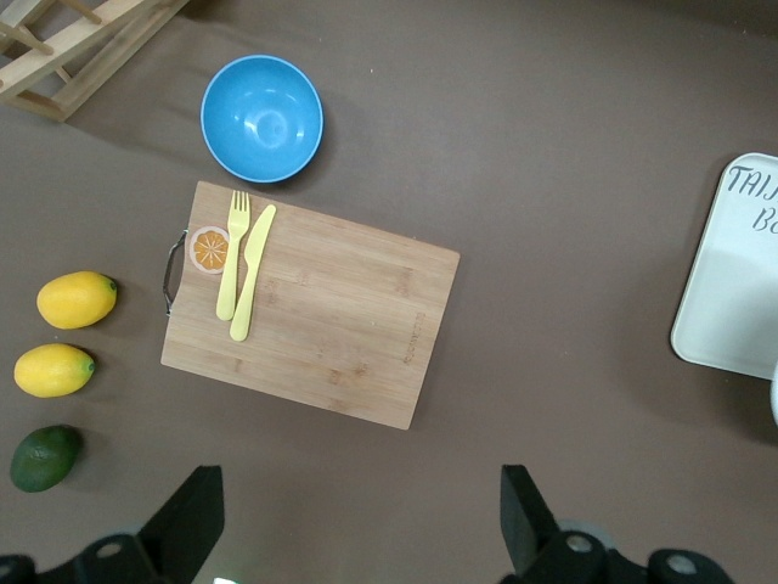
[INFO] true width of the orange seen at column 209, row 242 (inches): 2
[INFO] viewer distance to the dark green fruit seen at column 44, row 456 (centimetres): 58
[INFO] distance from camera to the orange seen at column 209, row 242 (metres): 0.57
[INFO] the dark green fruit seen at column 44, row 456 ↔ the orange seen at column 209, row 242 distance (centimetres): 34
